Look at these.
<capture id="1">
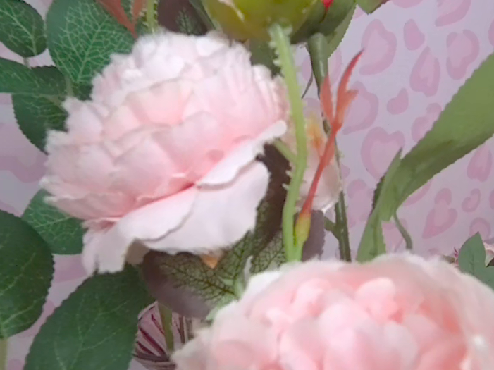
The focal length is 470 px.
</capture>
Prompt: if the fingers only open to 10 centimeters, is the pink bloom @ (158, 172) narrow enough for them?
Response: yes

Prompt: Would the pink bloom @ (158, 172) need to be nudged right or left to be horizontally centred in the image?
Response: right

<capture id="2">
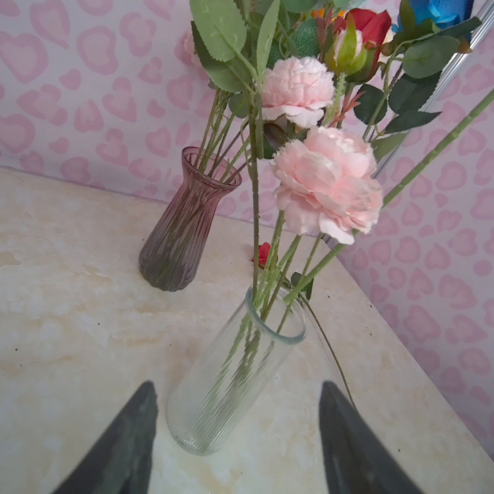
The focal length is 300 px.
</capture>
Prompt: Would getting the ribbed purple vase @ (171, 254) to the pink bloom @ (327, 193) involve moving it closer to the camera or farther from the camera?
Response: closer

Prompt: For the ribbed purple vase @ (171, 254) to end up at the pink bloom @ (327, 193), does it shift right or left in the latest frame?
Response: right

